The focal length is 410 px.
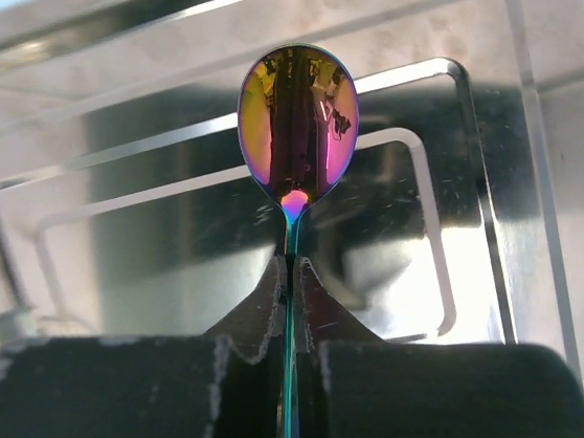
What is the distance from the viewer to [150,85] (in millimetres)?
173

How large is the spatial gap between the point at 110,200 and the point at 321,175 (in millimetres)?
105

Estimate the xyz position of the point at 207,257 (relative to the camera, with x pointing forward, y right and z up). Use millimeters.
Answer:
(182, -37, -17)

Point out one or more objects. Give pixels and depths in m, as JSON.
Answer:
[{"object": "spoon", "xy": [298, 123], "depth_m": 0.129}]

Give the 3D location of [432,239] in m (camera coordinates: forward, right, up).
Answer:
(0.169, 0.058, -0.008)

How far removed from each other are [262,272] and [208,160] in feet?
0.175

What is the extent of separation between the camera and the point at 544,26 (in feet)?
0.495

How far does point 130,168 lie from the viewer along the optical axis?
0.588 ft

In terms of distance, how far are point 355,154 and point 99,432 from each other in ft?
0.482

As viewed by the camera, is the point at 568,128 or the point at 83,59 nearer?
the point at 568,128

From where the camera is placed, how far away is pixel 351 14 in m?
0.155

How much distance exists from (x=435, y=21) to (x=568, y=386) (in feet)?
0.506

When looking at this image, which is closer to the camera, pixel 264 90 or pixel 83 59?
pixel 264 90

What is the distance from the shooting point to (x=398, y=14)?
0.505 feet

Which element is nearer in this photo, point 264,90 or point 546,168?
point 264,90

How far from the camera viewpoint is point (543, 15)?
150 millimetres

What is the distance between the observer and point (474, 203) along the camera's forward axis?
0.535 ft

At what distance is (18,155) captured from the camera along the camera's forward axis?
0.617ft
